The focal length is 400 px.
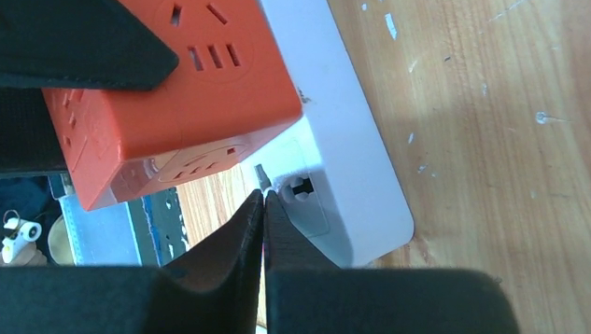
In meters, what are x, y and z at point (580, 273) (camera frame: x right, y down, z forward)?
(0.074, 0.028, 0.108)

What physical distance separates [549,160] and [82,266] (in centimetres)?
11.2

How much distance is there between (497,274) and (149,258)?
1.059 feet

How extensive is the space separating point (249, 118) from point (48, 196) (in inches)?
42.29

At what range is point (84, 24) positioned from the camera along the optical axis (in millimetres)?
88

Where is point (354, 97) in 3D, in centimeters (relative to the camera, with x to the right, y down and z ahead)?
(2.1, -2.5, 14.2)

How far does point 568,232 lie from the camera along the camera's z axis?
0.108 metres

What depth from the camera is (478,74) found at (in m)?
0.115

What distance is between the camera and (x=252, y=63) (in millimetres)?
118

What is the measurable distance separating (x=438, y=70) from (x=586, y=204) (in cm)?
5.3

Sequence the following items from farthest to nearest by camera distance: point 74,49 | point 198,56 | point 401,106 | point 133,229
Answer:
point 133,229 > point 401,106 > point 198,56 > point 74,49

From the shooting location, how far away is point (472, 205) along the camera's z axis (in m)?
0.126

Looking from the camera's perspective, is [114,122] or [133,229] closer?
[114,122]

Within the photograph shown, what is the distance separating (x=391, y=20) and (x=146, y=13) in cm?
7.8

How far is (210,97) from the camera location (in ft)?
0.350

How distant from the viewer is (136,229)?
0.386 metres

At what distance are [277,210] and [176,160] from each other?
33 mm

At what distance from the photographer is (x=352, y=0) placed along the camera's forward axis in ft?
0.466

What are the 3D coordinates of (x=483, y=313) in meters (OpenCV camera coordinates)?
(0.015, 0.012, 0.033)

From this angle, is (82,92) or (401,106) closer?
(82,92)

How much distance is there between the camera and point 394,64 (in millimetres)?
135

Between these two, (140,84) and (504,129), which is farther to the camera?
(504,129)

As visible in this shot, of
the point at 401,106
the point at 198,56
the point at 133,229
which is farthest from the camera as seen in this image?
the point at 133,229
